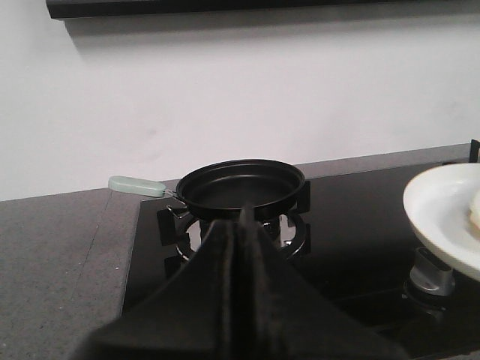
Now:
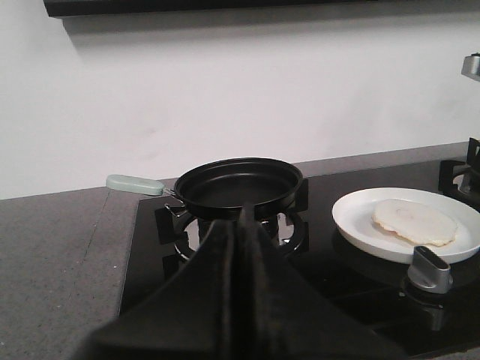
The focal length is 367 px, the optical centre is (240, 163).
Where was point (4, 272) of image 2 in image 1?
[5, 273]
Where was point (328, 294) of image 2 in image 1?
[330, 296]
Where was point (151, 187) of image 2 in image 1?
[152, 189]
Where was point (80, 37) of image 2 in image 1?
[82, 39]
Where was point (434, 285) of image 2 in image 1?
[437, 287]
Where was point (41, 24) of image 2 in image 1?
[42, 25]
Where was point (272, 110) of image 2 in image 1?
[274, 112]
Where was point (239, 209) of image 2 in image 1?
[240, 210]
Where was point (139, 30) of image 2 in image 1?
[141, 32]
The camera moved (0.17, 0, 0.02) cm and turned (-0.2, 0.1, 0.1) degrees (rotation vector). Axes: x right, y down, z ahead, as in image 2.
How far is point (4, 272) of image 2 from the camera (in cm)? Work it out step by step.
Same point in image 1: (5, 273)
Lens distortion: small
Corrected for the turn = (5, 273) rotated by (0.2, -0.1, -0.1) degrees = (5, 272)
Parallax in x = 5 − 4 = 1 px, too small to triangulate
Estimated depth ≈ 47.0 cm
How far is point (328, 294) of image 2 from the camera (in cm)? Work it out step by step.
Same point in image 1: (330, 296)
Lens distortion: small
Corrected for the turn = (330, 296) rotated by (0.2, -0.1, -0.1) degrees = (329, 294)
Parallax in x = 329 − 328 = 1 px, too small to triangulate
Estimated depth ≈ 38.5 cm
